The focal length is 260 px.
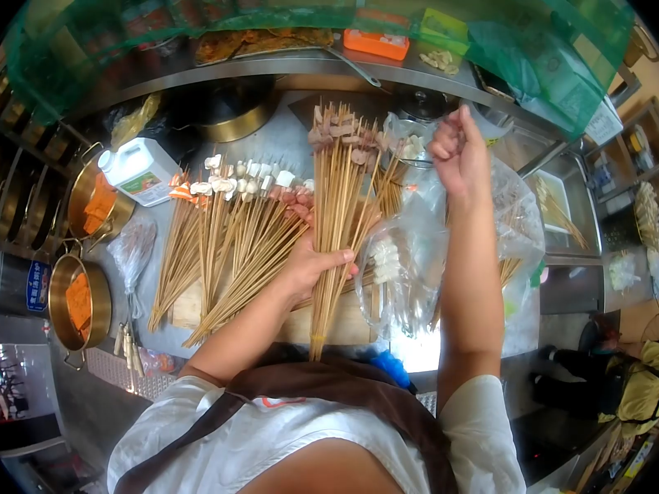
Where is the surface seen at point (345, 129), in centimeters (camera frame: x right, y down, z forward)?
(1.9, -13.9, 28.0)

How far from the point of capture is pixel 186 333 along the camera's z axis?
1.776 feet

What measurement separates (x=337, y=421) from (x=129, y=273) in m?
0.60

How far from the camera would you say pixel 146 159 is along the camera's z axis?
1.384ft

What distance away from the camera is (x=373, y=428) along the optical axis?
0.603 ft

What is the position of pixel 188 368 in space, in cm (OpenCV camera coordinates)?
(-19.9, 17.3, 29.0)

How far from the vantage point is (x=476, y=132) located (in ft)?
0.84

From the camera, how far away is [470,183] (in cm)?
26.9

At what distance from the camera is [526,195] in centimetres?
54.6

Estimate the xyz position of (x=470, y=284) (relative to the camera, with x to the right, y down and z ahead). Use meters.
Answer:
(0.169, 0.044, 0.268)

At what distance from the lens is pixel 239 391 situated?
0.21m

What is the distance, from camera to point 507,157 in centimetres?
70.5

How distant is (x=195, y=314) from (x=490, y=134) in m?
0.98

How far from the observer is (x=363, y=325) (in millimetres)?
520

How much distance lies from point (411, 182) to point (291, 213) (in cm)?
31.9

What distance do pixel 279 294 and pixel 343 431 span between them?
0.20 metres

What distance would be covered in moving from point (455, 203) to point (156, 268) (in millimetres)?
691

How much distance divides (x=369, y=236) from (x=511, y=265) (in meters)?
0.39
